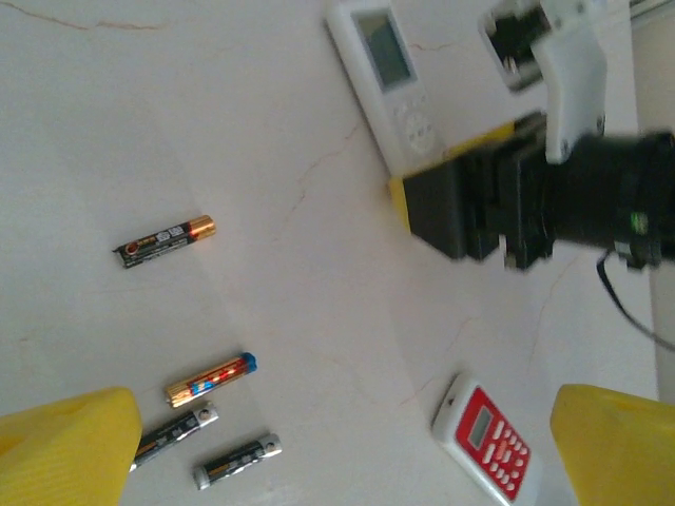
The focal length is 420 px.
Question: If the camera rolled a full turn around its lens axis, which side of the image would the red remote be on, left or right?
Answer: right

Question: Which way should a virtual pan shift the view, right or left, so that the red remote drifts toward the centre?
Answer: right

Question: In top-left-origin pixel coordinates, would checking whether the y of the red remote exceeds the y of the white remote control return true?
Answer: yes

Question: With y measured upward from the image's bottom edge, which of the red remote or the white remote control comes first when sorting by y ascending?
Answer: the red remote

